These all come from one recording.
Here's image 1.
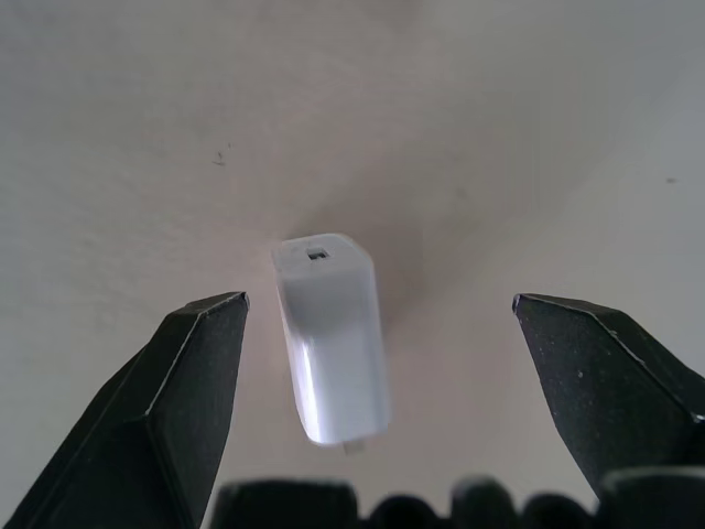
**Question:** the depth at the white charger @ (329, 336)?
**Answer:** approximately 10.4 cm

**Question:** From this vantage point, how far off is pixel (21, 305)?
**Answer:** approximately 11.4 cm

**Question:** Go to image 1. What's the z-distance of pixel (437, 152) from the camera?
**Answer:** approximately 14.2 cm

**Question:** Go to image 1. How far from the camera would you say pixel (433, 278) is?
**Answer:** approximately 14.8 cm

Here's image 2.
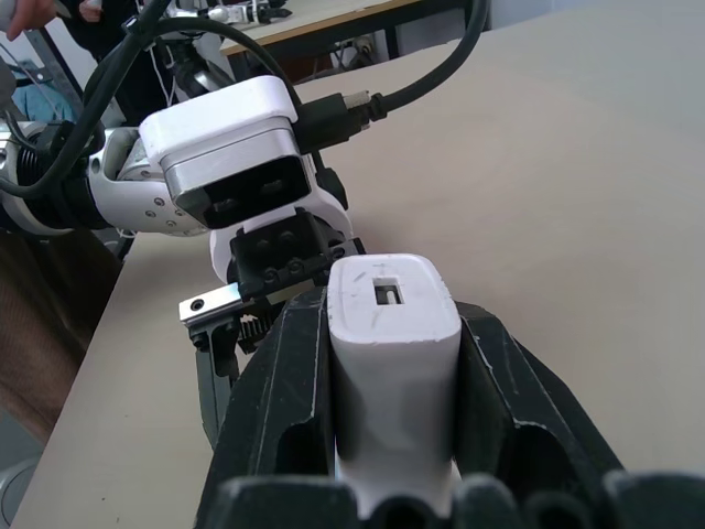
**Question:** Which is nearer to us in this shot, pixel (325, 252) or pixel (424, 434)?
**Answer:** pixel (424, 434)

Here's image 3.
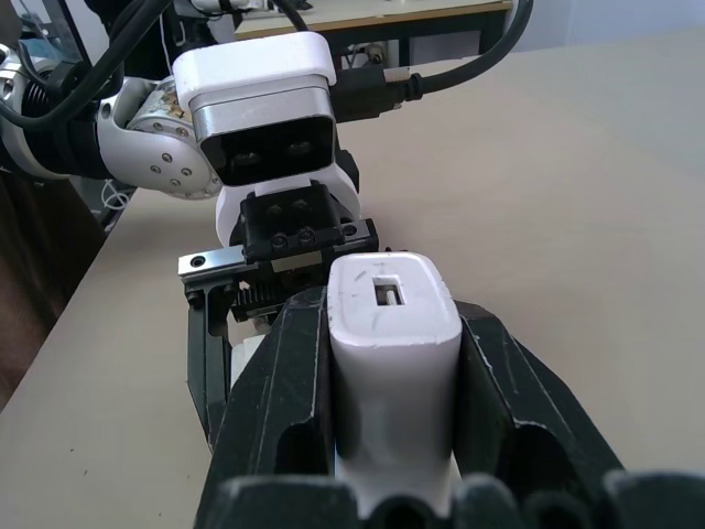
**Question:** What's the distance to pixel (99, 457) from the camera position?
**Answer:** approximately 15.4 cm

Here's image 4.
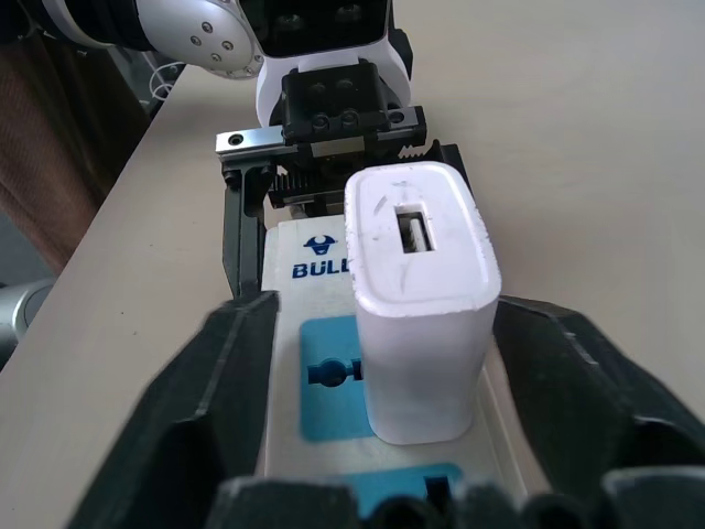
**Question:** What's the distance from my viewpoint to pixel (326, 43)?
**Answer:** approximately 15.3 cm

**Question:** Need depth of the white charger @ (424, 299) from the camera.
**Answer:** approximately 7.7 cm

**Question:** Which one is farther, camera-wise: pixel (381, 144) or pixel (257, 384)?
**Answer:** pixel (381, 144)

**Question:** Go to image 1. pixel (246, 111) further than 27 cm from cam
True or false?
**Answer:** false

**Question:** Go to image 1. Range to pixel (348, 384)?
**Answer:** approximately 10.9 cm

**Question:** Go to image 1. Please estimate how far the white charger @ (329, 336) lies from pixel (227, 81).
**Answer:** approximately 7.3 cm

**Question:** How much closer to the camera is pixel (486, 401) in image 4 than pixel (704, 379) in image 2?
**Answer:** 5.5 cm

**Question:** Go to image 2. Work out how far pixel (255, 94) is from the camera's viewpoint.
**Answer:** approximately 13.3 cm

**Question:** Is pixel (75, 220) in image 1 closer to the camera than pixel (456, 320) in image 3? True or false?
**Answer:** false

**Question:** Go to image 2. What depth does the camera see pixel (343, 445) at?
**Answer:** approximately 7.6 cm

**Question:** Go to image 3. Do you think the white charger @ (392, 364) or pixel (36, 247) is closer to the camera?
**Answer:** the white charger @ (392, 364)

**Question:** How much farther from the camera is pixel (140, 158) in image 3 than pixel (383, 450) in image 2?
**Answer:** 16.5 cm

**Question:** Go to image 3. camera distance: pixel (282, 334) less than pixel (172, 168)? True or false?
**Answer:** true

